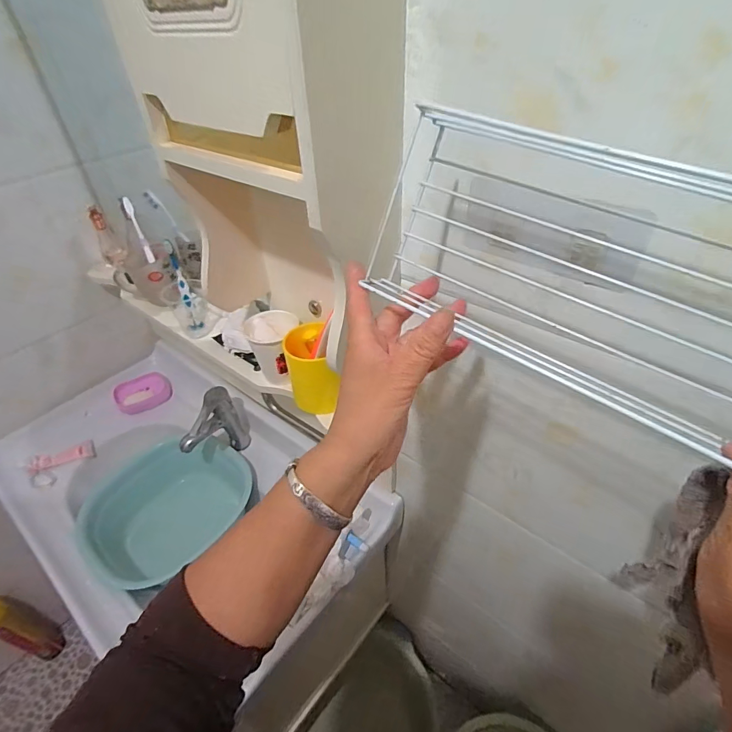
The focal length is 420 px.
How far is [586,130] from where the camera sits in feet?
0.915

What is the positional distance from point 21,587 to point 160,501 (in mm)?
634

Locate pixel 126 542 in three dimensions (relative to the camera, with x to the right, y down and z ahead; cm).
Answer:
(-49.3, 36.6, 84.9)

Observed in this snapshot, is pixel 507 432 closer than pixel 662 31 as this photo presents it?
No

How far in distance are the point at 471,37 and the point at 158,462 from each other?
2.929 ft

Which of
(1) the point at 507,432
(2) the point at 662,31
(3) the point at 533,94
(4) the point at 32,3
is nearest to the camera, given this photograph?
(2) the point at 662,31

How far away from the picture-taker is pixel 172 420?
1024 mm

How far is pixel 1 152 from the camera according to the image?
0.786 meters

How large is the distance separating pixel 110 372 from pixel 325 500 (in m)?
1.013

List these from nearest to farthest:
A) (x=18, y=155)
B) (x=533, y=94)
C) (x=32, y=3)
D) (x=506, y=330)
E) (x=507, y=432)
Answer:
(x=533, y=94), (x=506, y=330), (x=507, y=432), (x=32, y=3), (x=18, y=155)

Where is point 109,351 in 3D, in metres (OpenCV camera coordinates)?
(-0.646, -0.034, 1.062)

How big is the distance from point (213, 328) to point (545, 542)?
61.5 centimetres

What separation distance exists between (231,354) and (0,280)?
62.1 cm

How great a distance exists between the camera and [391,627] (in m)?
1.061

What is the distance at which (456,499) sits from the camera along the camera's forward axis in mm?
630

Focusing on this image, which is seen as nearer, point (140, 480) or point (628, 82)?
point (628, 82)

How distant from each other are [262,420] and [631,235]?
2.932 ft

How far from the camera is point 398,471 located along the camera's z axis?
68.4 cm

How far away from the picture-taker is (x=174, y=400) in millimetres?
1044

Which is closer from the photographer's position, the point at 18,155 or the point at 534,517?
the point at 534,517

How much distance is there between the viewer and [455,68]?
12.48 inches

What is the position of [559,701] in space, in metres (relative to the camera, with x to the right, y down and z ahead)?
(0.381, 0.661, 0.798)

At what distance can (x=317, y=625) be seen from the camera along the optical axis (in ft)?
2.791
